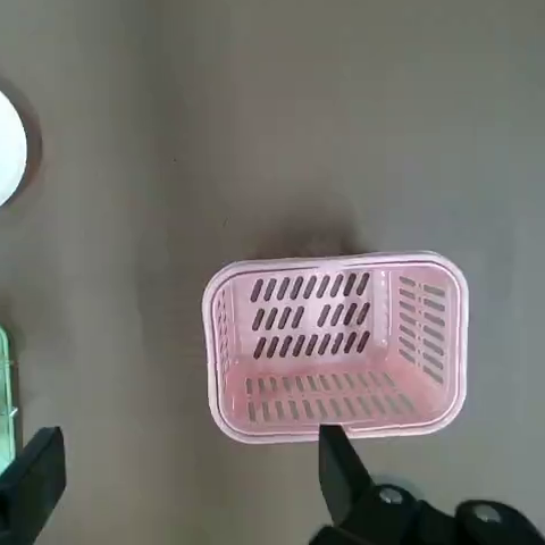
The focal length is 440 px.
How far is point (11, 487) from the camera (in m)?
0.107
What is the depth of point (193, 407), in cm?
63.7
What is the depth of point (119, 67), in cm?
56.5
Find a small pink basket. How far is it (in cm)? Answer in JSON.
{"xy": [352, 343], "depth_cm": 61.7}
